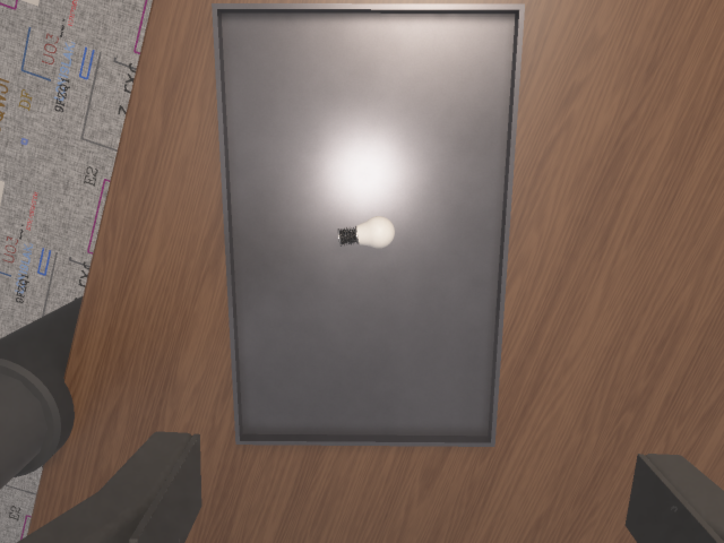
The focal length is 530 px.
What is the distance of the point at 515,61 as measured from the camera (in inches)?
12.21

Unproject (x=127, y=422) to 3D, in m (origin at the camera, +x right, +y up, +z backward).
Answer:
(-0.166, -0.107, -0.376)

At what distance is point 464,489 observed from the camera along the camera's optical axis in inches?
15.19

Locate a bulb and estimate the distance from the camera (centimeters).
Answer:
(369, 233), 32.3 centimeters

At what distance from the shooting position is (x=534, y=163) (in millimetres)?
333

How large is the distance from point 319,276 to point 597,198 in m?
0.185

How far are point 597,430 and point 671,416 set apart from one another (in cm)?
5.1

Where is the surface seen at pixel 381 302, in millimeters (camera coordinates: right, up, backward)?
(13, -21, -351)

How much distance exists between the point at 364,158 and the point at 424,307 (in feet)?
0.341

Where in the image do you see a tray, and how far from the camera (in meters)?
(348, 158), 0.330 meters

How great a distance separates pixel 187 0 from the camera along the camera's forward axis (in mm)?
313

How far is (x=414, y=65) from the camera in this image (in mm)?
318

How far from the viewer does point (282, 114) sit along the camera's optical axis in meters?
0.325

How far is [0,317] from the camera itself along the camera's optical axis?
1.076m

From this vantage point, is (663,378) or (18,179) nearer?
(663,378)

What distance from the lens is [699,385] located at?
1.201 feet

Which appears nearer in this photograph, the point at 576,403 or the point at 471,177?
the point at 471,177

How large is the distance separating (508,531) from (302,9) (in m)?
0.381

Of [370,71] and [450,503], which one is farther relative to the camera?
[450,503]
